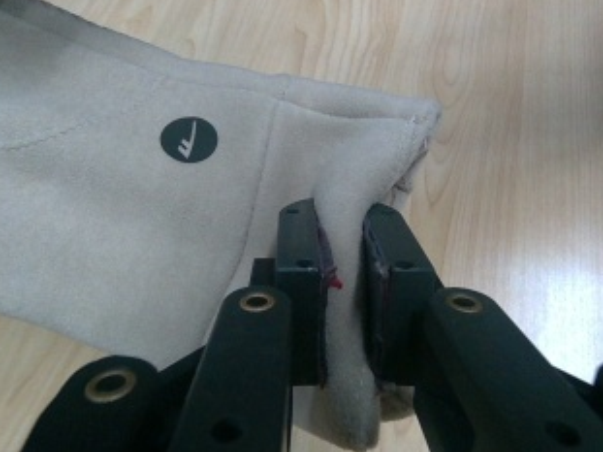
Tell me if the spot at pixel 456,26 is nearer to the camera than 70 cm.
yes
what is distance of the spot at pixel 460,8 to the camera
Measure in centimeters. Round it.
32 cm
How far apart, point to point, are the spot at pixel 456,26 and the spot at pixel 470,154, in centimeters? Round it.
12 cm
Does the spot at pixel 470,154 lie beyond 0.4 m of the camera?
no
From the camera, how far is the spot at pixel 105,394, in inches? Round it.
2 in
